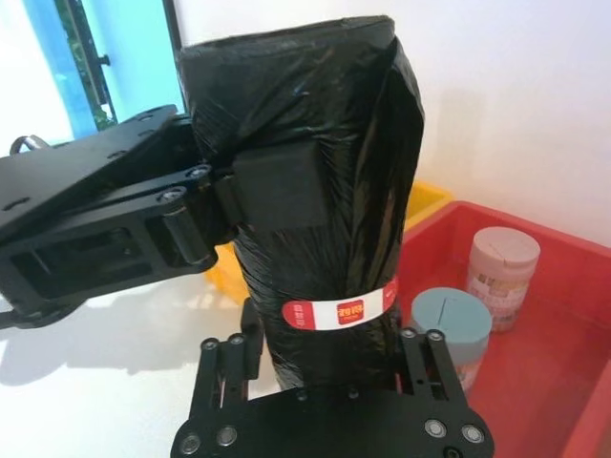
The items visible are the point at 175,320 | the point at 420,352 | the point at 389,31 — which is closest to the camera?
the point at 389,31

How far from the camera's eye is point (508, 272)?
0.932 feet

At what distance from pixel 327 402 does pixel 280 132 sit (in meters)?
0.078

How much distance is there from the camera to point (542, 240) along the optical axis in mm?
330

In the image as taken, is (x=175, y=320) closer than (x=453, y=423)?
No

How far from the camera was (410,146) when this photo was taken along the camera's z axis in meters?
0.093

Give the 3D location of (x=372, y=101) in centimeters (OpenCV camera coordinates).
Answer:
(1.5, -2.8, 8.3)

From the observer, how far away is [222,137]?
8.9 cm

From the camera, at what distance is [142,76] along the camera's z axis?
1063mm

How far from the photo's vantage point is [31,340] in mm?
345

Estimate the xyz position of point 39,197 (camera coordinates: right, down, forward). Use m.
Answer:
(-0.058, -0.007, 0.081)

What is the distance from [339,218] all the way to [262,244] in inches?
0.87

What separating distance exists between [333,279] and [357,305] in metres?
0.014

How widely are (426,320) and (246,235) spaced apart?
6.69 inches

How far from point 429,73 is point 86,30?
131.0 cm

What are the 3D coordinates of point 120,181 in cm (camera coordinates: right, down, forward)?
(-4.7, -1.2, 9.5)

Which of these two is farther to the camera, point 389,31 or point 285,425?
point 285,425

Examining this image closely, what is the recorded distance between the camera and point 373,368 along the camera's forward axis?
13.0cm

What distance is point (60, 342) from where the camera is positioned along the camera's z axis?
34.1 centimetres

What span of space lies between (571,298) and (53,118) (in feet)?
7.750

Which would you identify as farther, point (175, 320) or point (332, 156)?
point (175, 320)

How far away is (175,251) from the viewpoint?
0.275ft

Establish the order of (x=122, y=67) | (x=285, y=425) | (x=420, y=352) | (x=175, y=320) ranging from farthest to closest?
(x=122, y=67) > (x=175, y=320) > (x=420, y=352) > (x=285, y=425)
